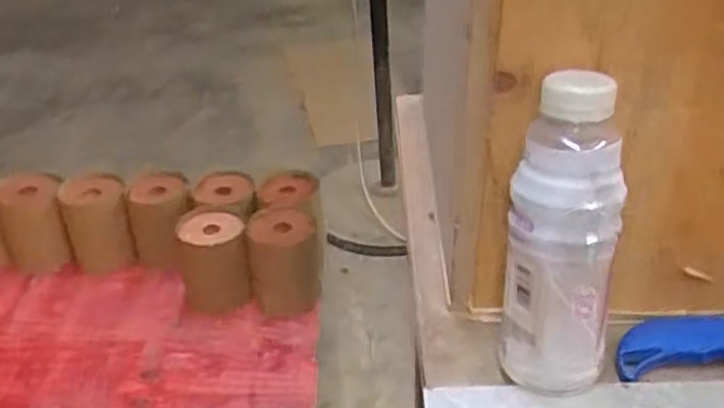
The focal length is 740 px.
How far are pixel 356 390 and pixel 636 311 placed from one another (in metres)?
0.964

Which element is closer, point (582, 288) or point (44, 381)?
point (582, 288)

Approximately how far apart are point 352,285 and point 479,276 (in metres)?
1.218

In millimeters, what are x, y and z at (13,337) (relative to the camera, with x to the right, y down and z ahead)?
(-419, 160, 890)

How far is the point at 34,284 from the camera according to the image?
0.965 metres

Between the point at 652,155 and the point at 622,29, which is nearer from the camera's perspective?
the point at 622,29

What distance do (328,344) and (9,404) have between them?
75.7 cm

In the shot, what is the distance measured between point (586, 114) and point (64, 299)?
2.410ft

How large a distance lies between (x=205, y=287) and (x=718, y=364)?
61.9cm

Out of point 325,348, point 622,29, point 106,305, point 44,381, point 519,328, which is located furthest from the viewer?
point 325,348

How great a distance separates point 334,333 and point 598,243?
114.3 cm

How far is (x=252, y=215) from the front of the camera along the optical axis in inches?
36.33

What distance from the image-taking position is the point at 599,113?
0.403m

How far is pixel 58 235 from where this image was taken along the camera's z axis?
988 mm

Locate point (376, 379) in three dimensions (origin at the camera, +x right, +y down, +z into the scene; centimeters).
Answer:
(2.8, 33.8, 141.4)

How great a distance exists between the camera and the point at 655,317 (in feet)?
1.692

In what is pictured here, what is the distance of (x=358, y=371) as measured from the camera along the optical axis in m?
1.438

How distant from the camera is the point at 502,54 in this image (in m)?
0.433

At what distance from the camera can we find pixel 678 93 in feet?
1.410

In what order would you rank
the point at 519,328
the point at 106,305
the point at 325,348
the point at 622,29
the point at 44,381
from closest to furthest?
the point at 622,29 → the point at 519,328 → the point at 44,381 → the point at 106,305 → the point at 325,348

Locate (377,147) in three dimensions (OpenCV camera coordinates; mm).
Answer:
(49, -175, 2286)

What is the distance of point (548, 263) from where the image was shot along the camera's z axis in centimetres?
43.1

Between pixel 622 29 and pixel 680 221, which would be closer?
pixel 622 29
